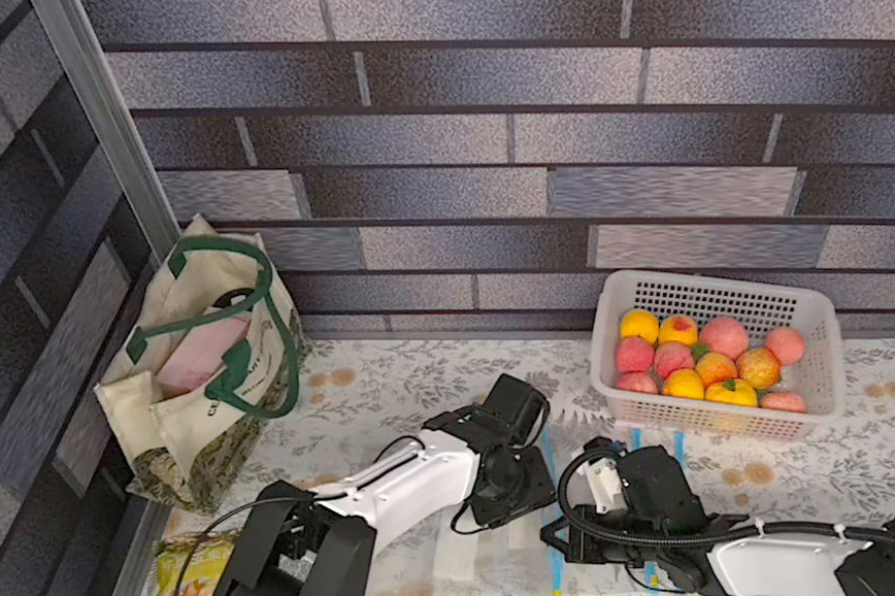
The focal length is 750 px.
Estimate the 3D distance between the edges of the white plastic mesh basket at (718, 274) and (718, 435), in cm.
27.2
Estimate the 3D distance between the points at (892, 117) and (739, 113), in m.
0.204
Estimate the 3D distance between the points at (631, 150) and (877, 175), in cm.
35.3
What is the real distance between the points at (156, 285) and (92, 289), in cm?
7.4
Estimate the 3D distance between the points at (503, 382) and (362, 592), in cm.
31.7
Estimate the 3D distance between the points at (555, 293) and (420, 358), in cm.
24.4
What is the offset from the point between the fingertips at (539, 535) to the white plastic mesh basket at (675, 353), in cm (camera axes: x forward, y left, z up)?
19.5, -20.7, 24.1
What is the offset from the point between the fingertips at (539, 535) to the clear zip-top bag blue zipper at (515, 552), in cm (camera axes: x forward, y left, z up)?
4.4, 3.2, -2.9
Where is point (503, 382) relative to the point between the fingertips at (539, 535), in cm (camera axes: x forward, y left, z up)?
-13.2, 4.0, 18.8
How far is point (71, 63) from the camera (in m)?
0.886
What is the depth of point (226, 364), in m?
0.909
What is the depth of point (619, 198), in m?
1.082
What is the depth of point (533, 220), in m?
1.109
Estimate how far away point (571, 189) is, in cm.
107.0
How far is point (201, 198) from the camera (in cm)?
107.2
